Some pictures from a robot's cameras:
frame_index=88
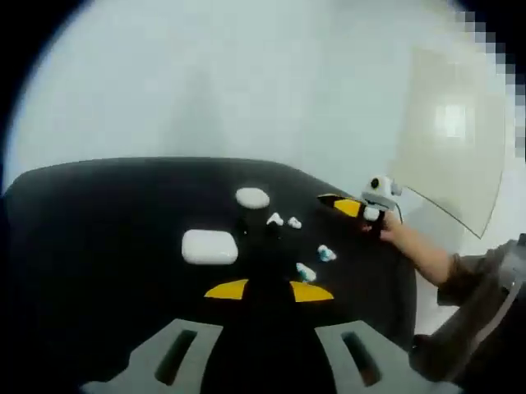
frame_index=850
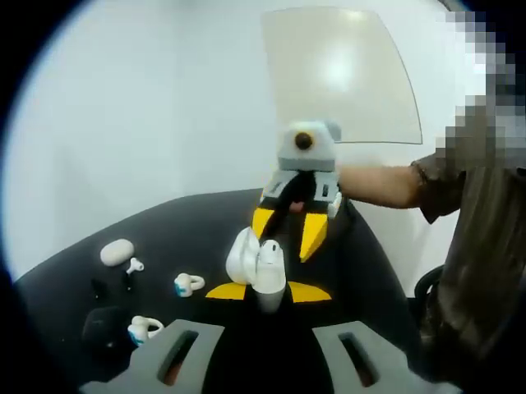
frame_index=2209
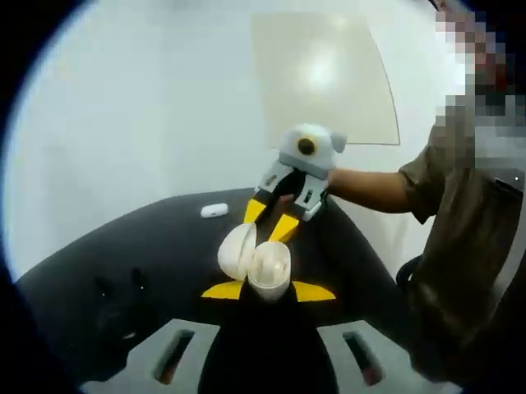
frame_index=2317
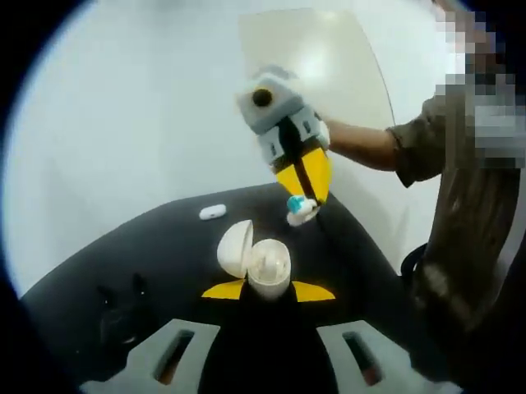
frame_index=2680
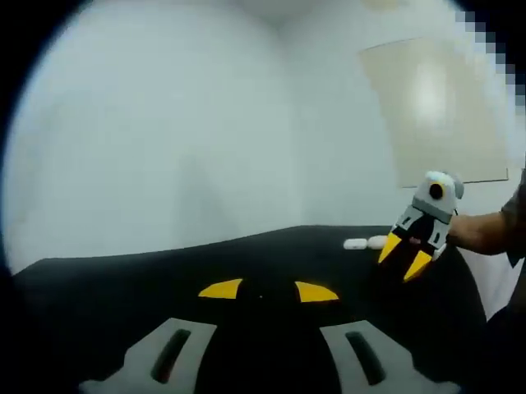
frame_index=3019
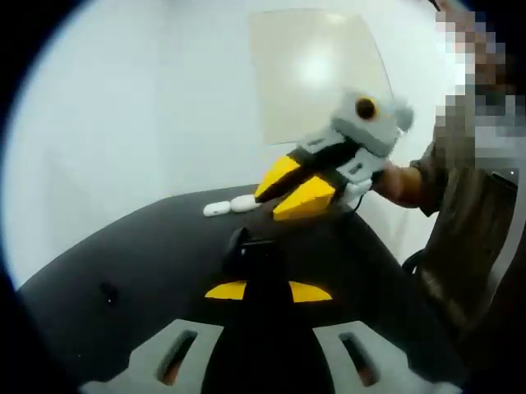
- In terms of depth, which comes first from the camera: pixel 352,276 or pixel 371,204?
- pixel 352,276
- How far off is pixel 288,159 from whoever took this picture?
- about 15.4 centimetres
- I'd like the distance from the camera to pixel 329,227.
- about 22.6 centimetres
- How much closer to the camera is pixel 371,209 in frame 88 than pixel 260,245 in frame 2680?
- 22.9 centimetres
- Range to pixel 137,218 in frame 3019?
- about 41.3 centimetres
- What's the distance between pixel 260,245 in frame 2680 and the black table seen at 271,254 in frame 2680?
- about 10.8 centimetres
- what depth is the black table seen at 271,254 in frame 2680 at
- about 40.5 centimetres
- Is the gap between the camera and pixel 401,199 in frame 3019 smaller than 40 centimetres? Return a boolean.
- true
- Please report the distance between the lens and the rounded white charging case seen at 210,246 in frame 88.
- about 16.4 centimetres
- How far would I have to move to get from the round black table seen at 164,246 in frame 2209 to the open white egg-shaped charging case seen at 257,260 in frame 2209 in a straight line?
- about 19.5 centimetres
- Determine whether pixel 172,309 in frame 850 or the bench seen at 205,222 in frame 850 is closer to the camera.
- pixel 172,309 in frame 850
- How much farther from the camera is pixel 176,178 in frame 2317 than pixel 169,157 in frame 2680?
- 23.1 centimetres
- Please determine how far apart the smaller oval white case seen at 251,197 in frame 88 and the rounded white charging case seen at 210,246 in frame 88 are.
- about 14.9 centimetres
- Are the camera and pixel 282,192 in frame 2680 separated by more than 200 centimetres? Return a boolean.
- false
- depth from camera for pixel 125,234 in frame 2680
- about 38.5 centimetres
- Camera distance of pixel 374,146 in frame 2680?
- about 61.4 centimetres
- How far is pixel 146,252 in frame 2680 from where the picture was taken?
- about 42.9 centimetres
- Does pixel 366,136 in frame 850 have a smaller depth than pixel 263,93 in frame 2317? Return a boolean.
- false
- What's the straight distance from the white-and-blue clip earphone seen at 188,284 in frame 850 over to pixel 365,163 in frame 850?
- about 66.2 centimetres
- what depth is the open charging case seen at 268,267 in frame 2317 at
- about 10.1 centimetres
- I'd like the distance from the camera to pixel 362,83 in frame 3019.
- about 53.1 centimetres
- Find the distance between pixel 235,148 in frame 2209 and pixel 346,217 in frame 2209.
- about 54.0 centimetres
